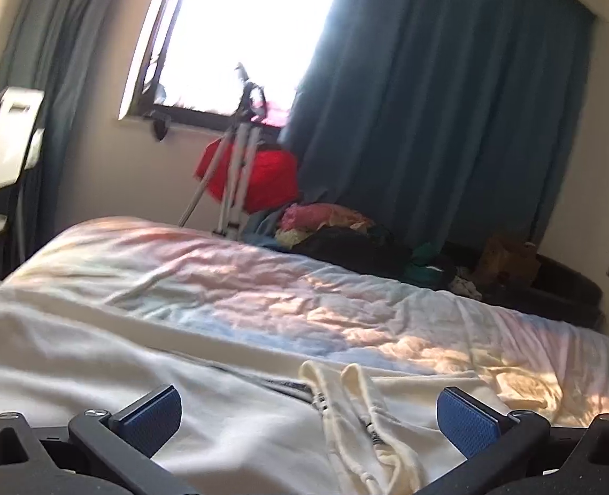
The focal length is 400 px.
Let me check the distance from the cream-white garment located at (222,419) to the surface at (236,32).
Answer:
77.4 in.
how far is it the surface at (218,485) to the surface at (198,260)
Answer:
20.4 in.
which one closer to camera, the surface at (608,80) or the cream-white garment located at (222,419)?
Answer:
The cream-white garment located at (222,419).
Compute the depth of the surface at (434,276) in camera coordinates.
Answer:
57.9 in.
